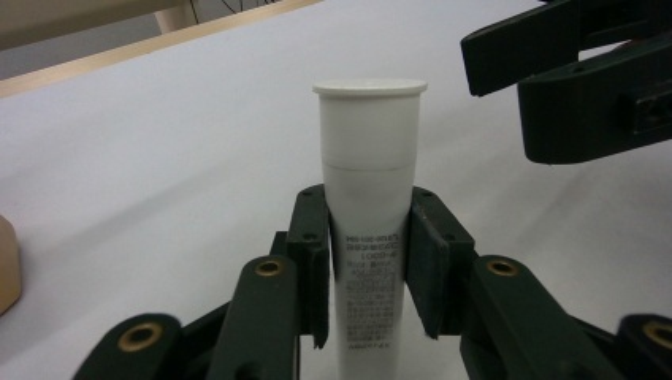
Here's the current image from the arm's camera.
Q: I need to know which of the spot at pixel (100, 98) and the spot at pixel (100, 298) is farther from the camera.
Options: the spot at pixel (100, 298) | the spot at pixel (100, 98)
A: the spot at pixel (100, 98)
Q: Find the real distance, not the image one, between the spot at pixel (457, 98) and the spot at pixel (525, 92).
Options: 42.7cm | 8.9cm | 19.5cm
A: 19.5cm
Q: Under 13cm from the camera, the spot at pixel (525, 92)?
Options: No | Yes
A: Yes
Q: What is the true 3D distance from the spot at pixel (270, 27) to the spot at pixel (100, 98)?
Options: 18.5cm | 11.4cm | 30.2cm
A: 18.5cm
